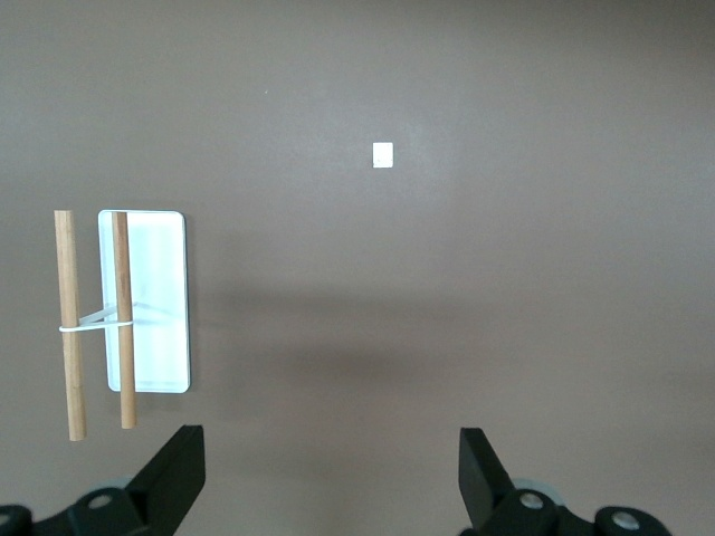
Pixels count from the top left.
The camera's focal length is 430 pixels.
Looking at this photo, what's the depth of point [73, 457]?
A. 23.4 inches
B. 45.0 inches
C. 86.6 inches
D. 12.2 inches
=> A
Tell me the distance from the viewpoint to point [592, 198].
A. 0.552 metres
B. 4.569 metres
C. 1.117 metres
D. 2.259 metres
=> A
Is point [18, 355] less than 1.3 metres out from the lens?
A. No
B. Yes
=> B
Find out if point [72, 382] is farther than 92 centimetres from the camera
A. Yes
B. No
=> B
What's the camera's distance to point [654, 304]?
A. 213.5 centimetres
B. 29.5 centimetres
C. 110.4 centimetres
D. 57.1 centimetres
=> D
